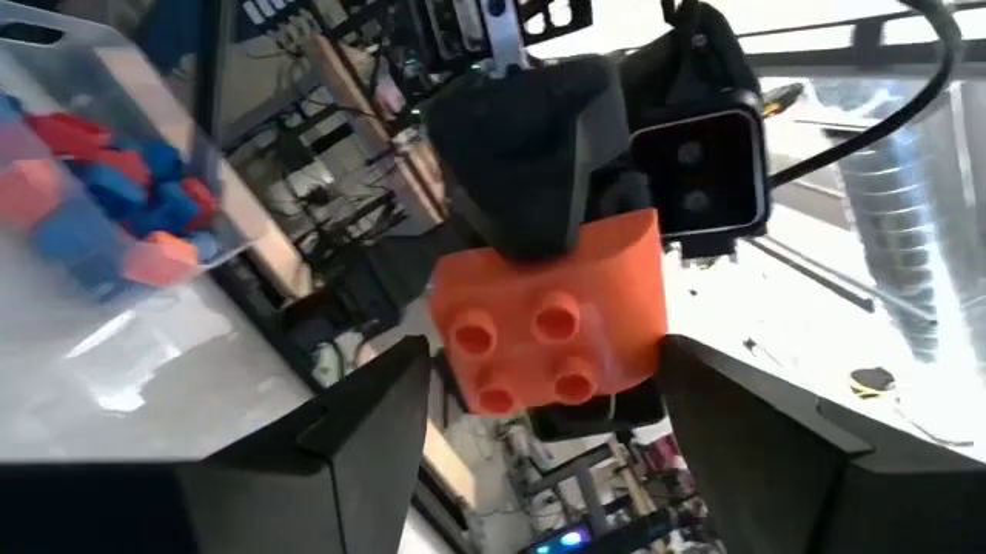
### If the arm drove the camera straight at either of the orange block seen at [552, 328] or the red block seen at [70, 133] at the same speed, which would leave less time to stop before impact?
the orange block

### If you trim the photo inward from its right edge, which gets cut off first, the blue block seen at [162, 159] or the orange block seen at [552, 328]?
the orange block

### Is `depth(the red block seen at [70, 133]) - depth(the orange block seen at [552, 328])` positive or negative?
positive

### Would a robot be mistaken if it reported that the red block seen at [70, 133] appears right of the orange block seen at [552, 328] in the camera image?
yes

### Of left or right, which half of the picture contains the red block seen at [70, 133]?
left

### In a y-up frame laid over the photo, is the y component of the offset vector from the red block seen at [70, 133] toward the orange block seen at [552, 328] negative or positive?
negative

